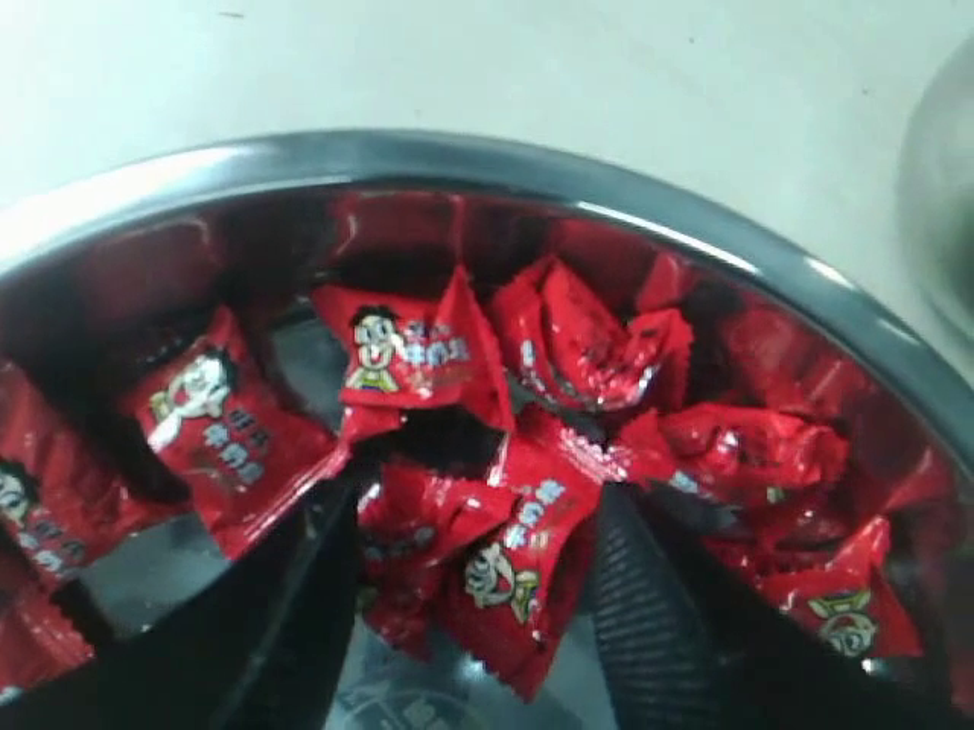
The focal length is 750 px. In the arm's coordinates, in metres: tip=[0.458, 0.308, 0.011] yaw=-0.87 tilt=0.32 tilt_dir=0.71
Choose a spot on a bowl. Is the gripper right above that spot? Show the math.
Bowl: pixel (245, 221)
Spot straight below the gripper: (480, 519)
Error right in the image ≈ -0.035 m
Error up in the image ≈ 0.047 m
Image right, in the arm's axes = (cos(yaw), sin(yaw)) = (cos(-0.87), sin(-0.87)) = (0.645, -0.764)
Image up, in the arm's axes = (-sin(yaw), cos(yaw)) = (0.764, 0.645)
Move = error right × image right + error up × image up = -0.035 × (0.645, -0.764) + 0.047 × (0.764, 0.645) = (0.013, 0.057) m
Goal = tip + move = (0.458, 0.308) + (0.013, 0.057) = (0.471, 0.365) m
Length of the move = √(0.013² + 0.057²) = 0.058 m
Lined up (within 0.02 m)? 0.058 ≥ 0.02, so no
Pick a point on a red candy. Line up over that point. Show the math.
Red candy: pixel (248, 457)
Spot straight below the gripper: (480, 519)
Error right in the image ≈ -0.040 m
Error up in the image ≈ 0.009 m
Image right, in the arm's axes = (cos(yaw), sin(yaw)) = (cos(-0.87), sin(-0.87)) = (0.645, -0.764)
Image up, in the arm's axes = (-sin(yaw), cos(yaw)) = (0.764, 0.645)
Move = error right × image right + error up × image up = -0.040 × (0.645, -0.764) + 0.009 × (0.764, 0.645) = (-0.019, 0.036) m
Goal = tip + move = (0.458, 0.308) + (-0.019, 0.036) = (0.439, 0.344) m
Length of the move = √((-0.019)² + 0.036²) = 0.041 m
Lined up already (within 0.02 m)? 0.041 ≥ 0.02, so no
